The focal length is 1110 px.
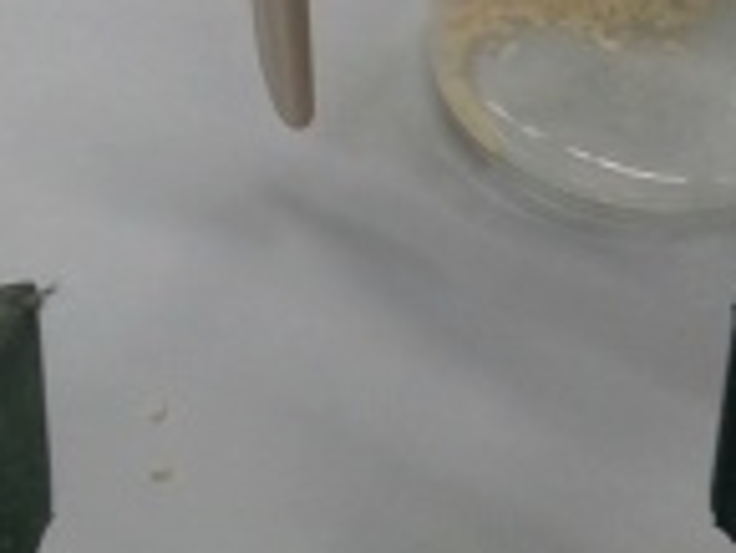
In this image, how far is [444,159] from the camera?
19.1cm

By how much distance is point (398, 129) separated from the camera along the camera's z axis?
195 millimetres

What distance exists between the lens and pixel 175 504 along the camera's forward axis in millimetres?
158

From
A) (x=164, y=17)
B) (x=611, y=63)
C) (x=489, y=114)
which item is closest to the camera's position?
(x=611, y=63)

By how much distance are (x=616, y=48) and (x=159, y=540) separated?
0.307ft

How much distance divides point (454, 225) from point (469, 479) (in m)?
0.045

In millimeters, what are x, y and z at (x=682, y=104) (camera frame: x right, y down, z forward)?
(45, -25, 162)

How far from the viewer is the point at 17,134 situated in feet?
0.668

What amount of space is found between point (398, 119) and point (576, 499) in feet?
0.252

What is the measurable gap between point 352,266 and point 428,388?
0.026 m

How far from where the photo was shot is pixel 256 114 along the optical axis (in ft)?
0.658

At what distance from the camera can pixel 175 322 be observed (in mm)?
177

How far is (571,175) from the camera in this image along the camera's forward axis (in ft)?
0.611

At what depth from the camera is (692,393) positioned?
16.1 cm

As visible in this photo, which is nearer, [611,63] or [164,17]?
[611,63]

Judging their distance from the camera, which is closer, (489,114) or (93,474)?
(93,474)

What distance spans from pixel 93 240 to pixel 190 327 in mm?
27

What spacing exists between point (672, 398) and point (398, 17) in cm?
9.2

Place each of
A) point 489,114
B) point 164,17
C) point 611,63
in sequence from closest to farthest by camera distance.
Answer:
point 611,63, point 489,114, point 164,17

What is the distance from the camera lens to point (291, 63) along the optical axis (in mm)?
157

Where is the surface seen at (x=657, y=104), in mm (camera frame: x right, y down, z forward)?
(42, -25, 163)

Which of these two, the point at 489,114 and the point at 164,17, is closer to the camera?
the point at 489,114

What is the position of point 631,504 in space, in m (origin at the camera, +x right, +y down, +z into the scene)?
(0.036, 0.031, 0.152)
